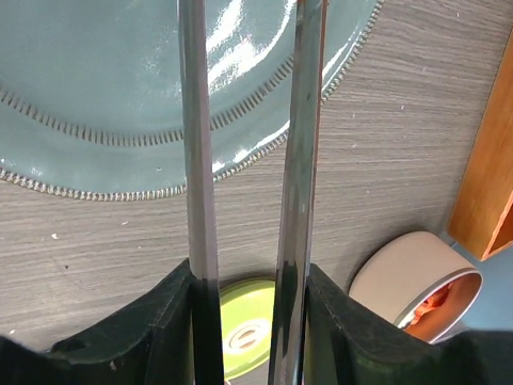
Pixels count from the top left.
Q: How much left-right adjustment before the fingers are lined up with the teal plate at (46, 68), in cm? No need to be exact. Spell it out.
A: Eight centimetres to the left
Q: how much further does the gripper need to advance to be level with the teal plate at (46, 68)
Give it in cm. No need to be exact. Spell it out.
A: Six centimetres
